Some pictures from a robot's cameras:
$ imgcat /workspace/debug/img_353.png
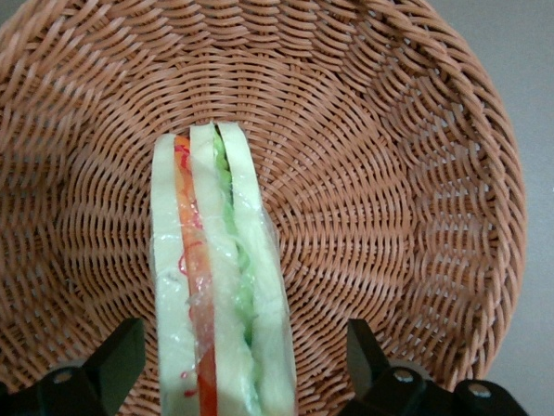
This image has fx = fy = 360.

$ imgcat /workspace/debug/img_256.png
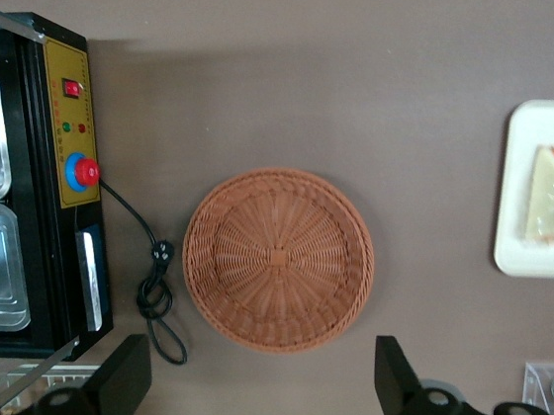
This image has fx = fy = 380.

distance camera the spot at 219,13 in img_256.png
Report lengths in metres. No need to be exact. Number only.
0.59
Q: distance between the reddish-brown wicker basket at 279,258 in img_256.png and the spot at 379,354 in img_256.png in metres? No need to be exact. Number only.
0.49
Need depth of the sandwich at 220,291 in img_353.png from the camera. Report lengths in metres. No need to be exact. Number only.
0.13
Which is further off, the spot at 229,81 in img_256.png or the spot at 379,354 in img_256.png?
spot at 229,81 in img_256.png
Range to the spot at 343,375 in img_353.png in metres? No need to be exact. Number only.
0.23
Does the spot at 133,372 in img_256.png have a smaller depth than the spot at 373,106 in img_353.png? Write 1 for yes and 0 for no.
1
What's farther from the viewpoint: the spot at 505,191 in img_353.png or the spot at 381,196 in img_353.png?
spot at 381,196 in img_353.png
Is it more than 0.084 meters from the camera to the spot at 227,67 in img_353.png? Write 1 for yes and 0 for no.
1
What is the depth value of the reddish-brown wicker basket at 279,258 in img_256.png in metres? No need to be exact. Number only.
0.62
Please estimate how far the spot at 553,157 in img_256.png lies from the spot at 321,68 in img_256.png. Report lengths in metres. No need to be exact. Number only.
0.38
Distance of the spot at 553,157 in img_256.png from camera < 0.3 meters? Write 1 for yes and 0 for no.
0
